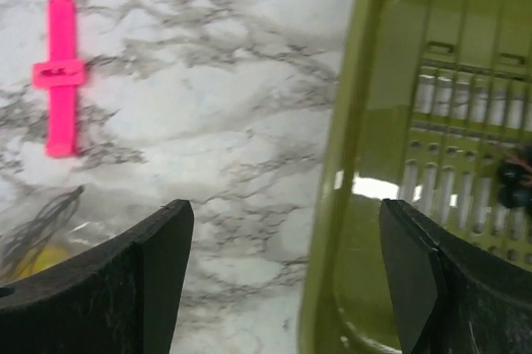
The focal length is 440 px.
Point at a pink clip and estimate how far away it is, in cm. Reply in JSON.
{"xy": [60, 73], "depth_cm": 41.3}
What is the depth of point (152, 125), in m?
0.417
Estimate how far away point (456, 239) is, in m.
0.104
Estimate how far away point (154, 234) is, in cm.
10.9
